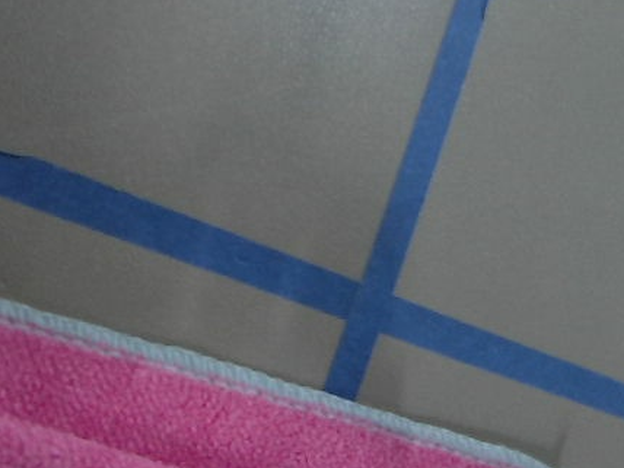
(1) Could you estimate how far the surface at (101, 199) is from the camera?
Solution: about 14.5 cm
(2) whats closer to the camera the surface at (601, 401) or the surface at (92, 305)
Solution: the surface at (92, 305)
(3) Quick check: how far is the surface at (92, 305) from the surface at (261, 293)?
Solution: about 3.9 cm
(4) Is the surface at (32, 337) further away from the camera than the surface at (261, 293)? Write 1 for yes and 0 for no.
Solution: 0
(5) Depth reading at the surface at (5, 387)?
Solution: about 13.7 cm
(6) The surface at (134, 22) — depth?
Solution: about 14.4 cm
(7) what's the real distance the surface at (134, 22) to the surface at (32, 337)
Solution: about 7.1 cm
